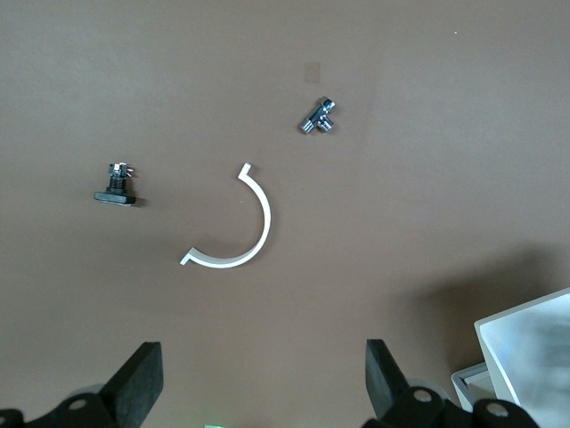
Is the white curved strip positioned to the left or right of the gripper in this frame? left
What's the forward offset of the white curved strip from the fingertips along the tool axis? ~39.8 cm
